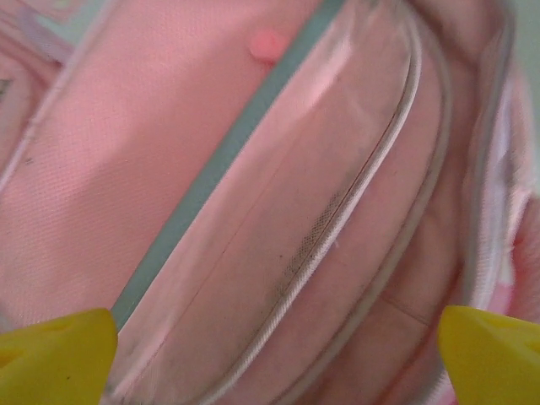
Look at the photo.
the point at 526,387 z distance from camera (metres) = 0.063
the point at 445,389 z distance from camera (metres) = 0.118
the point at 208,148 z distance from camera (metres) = 0.150
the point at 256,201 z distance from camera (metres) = 0.144
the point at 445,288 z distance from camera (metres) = 0.134
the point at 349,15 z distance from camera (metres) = 0.150
